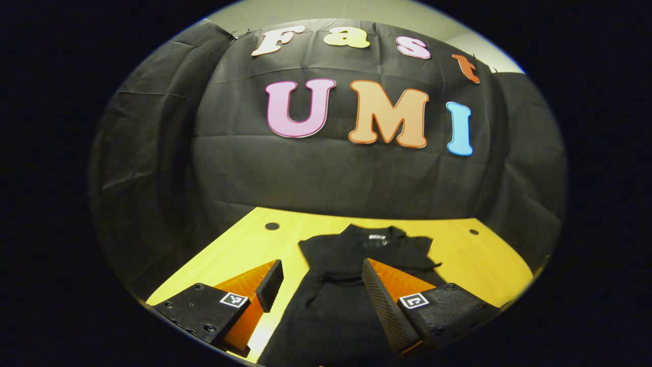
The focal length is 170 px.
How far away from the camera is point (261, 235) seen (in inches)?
17.16

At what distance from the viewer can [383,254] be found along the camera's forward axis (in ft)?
1.178

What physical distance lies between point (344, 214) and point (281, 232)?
0.980ft

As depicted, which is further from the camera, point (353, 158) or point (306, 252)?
point (353, 158)

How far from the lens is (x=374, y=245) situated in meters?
0.405

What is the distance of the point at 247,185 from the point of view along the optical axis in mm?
664

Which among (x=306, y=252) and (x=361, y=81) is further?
(x=361, y=81)

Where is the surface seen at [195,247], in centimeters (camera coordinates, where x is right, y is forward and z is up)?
(-67.2, 56.4, -36.7)

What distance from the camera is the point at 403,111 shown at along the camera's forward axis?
52.2 centimetres

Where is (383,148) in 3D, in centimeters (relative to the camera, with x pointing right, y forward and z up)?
(22.1, 58.4, 16.2)

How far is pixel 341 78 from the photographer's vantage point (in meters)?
0.523

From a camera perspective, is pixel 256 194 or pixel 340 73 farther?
pixel 256 194

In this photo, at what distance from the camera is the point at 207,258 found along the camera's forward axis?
0.906ft

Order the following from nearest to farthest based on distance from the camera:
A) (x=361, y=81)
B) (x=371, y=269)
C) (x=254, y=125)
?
(x=371, y=269)
(x=361, y=81)
(x=254, y=125)

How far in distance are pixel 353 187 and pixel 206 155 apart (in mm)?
728

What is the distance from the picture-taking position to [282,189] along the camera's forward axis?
0.663 metres

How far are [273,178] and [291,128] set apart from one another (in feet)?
0.805

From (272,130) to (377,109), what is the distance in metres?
0.431

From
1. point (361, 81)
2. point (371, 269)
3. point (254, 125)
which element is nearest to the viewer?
point (371, 269)

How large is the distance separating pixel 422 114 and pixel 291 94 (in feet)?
1.799

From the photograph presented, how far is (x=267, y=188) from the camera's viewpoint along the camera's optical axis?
2.184ft

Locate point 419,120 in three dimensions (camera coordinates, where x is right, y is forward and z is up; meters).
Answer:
(0.377, 0.521, 0.296)

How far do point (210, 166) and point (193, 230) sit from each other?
0.384 meters
